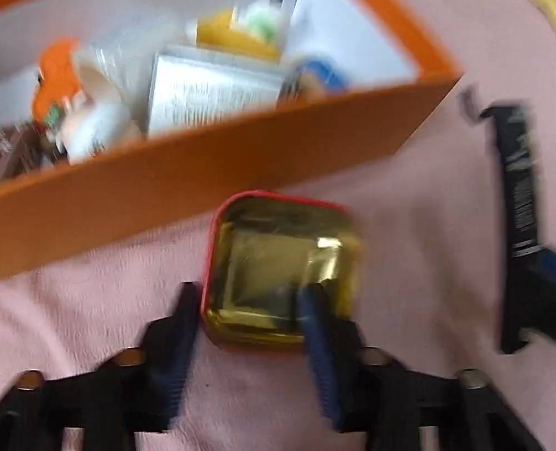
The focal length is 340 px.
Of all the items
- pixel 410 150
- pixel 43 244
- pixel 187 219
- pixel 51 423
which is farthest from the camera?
pixel 410 150

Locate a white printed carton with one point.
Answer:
(210,93)

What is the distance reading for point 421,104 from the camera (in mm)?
137

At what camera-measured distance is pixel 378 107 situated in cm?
12.3

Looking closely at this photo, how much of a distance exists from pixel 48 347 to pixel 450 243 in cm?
20.6

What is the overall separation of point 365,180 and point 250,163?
76mm

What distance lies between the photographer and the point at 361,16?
0.516 ft

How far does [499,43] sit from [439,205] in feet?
0.821

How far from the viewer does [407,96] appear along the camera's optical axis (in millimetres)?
123

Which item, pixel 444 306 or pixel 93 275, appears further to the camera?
pixel 444 306

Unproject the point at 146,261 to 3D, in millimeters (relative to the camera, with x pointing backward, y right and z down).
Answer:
(-137, -55, 16)

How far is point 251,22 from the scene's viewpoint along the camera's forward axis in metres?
0.154

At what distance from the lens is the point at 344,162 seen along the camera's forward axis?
0.534 ft

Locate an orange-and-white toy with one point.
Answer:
[72, 95]

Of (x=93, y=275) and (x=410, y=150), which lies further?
(x=410, y=150)

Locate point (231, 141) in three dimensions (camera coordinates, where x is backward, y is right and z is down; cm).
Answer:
(-10.4, -1.4, -2.6)

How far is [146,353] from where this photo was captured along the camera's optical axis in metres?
0.075

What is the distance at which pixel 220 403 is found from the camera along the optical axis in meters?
0.125

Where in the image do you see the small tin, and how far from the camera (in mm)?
(282,274), 114 mm

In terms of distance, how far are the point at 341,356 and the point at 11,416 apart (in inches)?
3.06

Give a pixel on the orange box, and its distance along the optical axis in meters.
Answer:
(117,212), 0.115 meters
